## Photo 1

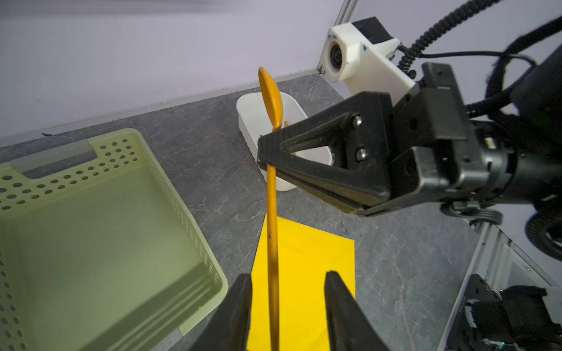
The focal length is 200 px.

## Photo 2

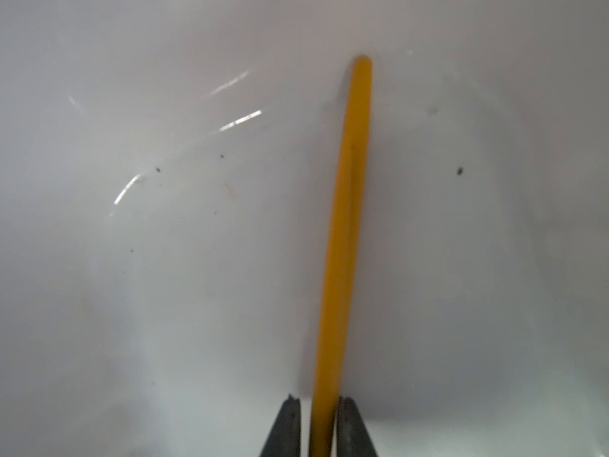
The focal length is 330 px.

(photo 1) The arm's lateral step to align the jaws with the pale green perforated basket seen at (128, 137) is 25.5 centimeters left.
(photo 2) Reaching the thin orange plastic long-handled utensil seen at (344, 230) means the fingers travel 0.8 centimeters right, 4.6 centimeters up and 2.0 centimeters forward.
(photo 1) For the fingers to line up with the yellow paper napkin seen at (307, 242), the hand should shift 5.0 centimeters right.
